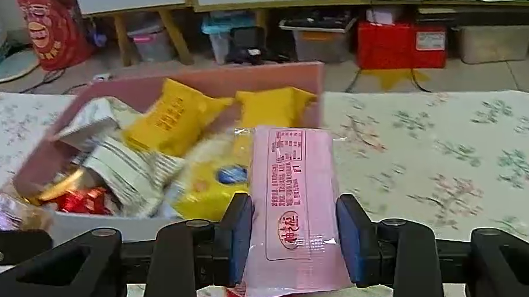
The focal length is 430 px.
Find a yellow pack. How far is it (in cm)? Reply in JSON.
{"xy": [179, 116], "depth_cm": 35.4}
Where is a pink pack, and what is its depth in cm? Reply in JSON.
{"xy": [295, 255], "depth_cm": 12.5}
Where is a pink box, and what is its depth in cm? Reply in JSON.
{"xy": [141, 90], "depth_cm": 42.4}
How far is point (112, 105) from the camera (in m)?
0.37
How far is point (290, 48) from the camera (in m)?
1.19
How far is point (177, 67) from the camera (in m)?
1.25
